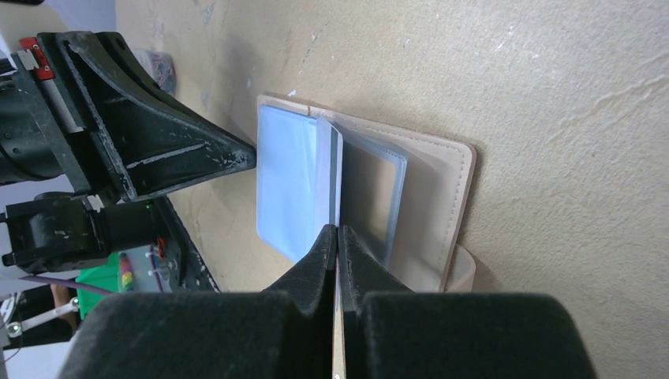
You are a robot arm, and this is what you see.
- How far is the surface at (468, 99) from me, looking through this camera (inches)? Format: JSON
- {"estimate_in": 5.0}
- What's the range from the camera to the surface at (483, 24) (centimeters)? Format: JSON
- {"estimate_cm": 11.8}
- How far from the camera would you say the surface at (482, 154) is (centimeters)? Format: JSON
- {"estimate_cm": 12.7}
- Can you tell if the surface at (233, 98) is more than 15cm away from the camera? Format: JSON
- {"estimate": true}
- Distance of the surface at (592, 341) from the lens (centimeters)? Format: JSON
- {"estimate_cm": 11.0}
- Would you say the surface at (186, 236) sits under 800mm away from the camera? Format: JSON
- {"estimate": true}
